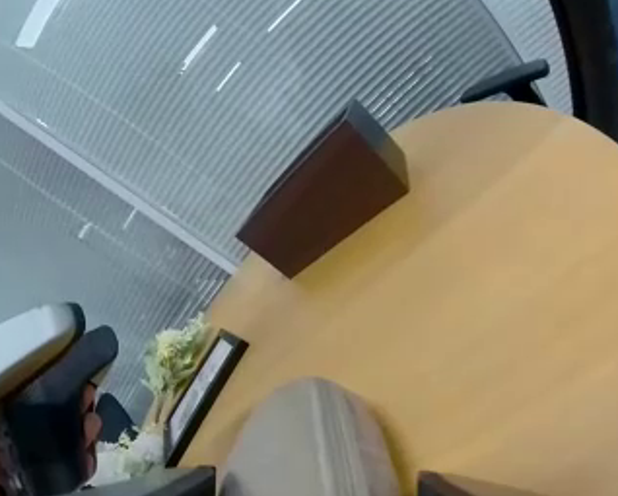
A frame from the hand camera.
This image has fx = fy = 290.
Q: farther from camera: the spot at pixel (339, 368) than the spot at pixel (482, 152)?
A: Nope
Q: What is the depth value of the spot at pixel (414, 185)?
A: Around 304 mm
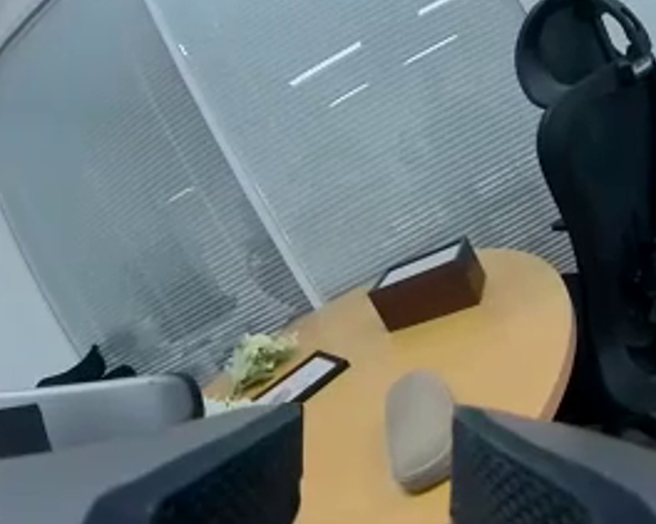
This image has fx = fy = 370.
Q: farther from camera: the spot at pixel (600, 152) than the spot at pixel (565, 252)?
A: Nope
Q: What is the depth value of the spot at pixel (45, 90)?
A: Around 1259 mm
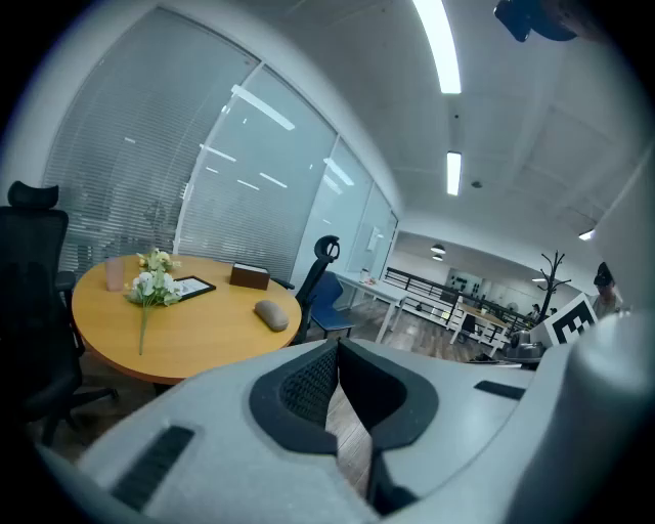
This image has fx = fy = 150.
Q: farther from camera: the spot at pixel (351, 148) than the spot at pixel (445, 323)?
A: Nope
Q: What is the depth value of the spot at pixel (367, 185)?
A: Around 2272 mm
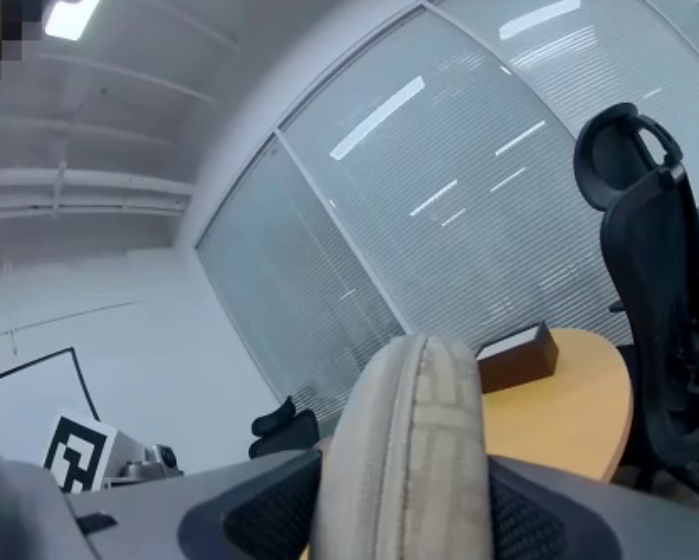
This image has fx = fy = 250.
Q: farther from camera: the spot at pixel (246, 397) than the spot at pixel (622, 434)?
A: Yep
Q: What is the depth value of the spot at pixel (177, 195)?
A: Around 1868 mm
